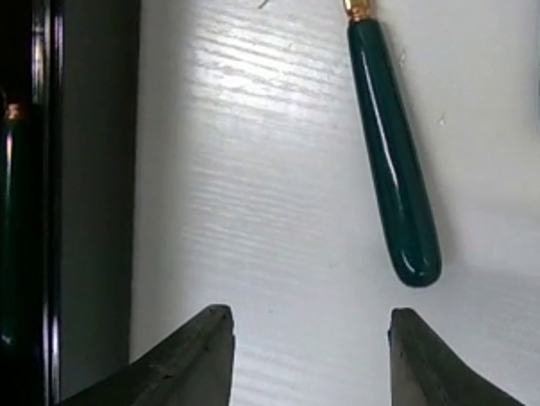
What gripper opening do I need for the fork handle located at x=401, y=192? 15 millimetres
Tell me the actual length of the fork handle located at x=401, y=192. 82 millimetres
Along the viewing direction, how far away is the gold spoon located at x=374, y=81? 212 millimetres
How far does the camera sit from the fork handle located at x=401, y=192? 216 millimetres
